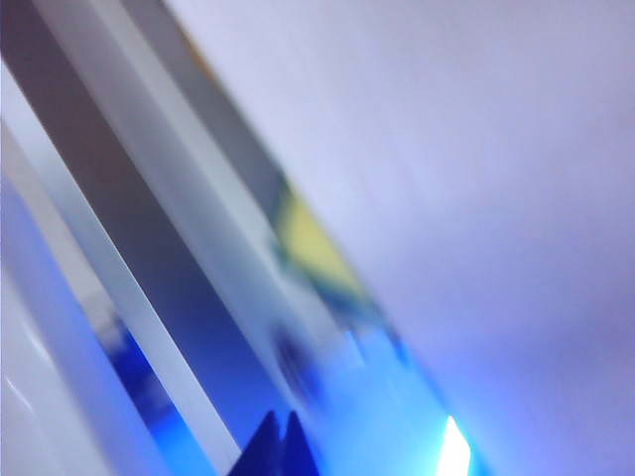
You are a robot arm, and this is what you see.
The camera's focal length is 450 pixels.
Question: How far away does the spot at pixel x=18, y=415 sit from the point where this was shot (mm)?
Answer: Roughly 185 millimetres

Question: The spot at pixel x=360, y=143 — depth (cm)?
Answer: Roughly 10.0 centimetres

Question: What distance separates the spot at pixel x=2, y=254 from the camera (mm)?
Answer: Roughly 182 millimetres

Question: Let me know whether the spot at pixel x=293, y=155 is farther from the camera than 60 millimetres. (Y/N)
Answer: Y

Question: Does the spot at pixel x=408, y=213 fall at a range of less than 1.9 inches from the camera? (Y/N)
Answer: N

